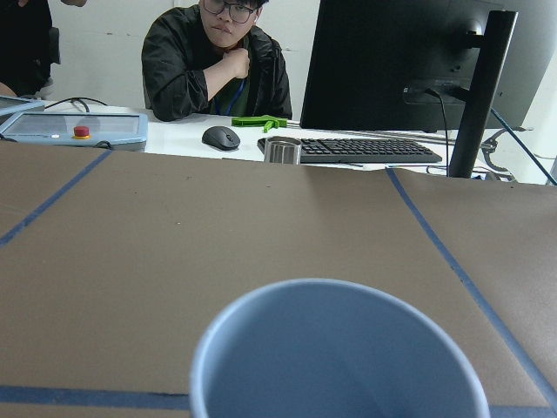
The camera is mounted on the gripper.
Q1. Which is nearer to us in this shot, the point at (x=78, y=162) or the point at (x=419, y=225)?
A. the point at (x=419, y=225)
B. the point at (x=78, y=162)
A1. A

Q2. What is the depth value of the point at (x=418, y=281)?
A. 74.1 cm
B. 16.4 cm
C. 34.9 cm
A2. C

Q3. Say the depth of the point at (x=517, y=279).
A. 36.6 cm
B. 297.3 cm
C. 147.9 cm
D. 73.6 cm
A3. A

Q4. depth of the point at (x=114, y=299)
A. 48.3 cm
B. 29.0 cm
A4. B

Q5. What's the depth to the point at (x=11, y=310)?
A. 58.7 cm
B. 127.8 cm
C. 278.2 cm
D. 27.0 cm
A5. D

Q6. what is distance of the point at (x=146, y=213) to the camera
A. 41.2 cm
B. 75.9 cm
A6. A

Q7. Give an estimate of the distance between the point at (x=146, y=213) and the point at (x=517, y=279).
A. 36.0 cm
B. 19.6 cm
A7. A

